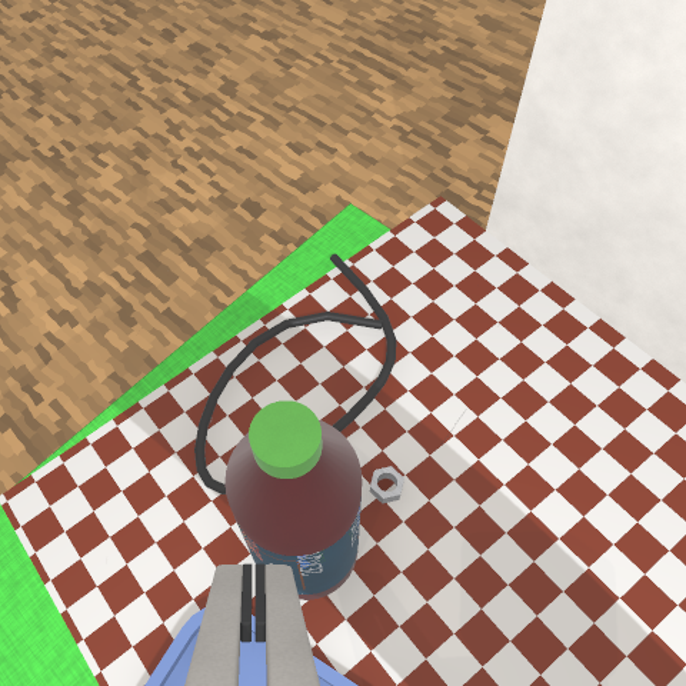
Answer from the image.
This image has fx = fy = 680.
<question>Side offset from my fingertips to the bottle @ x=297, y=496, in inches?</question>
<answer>0.7 inches right</answer>
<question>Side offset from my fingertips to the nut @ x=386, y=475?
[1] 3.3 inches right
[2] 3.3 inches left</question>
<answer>[1] 3.3 inches right</answer>
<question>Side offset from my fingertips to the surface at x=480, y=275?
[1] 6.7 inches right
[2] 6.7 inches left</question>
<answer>[1] 6.7 inches right</answer>
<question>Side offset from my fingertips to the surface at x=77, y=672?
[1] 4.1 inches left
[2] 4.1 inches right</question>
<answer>[1] 4.1 inches left</answer>
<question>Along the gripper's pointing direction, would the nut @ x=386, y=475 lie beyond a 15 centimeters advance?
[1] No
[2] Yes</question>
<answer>[2] Yes</answer>
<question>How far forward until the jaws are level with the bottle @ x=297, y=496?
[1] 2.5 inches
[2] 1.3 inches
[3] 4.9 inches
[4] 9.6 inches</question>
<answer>[3] 4.9 inches</answer>
